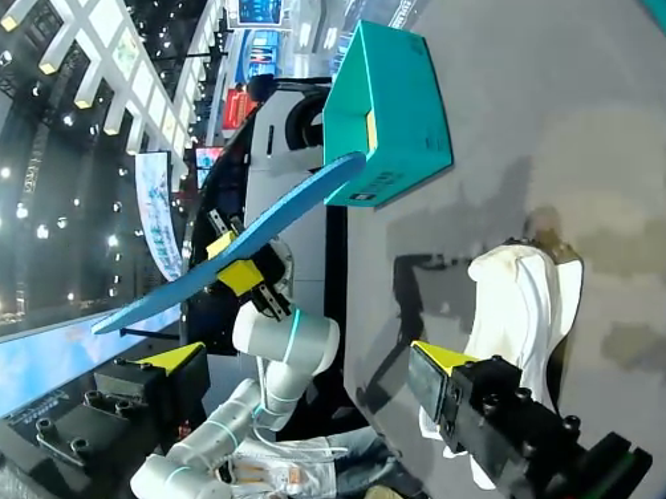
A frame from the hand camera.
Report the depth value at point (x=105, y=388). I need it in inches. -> 2.2 in.
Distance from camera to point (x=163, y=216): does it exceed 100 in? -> Yes.
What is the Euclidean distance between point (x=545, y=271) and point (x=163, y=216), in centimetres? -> 733.0 cm.
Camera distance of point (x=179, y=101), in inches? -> 246.5 in.
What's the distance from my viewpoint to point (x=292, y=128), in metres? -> 2.671 m.
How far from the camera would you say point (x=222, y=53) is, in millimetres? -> 6354 mm.
